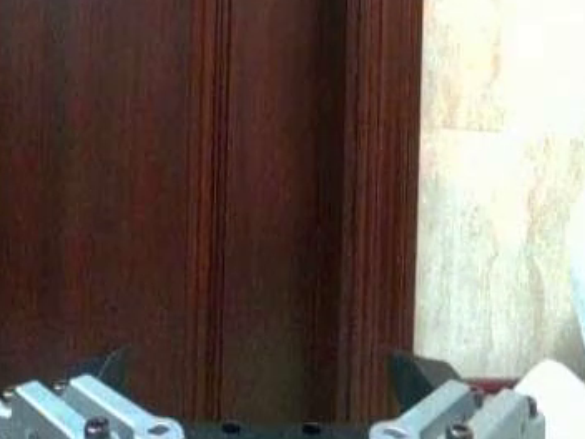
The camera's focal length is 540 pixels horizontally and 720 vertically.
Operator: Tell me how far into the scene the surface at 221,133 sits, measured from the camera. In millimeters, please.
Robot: ~663 millimeters
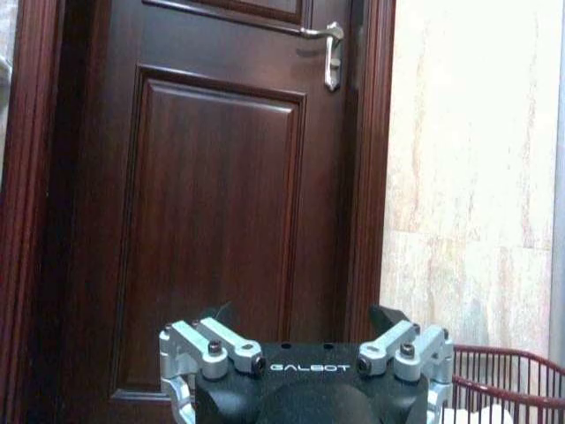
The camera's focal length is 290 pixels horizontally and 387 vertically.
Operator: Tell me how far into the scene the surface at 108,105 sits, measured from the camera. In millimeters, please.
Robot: ~729 millimeters
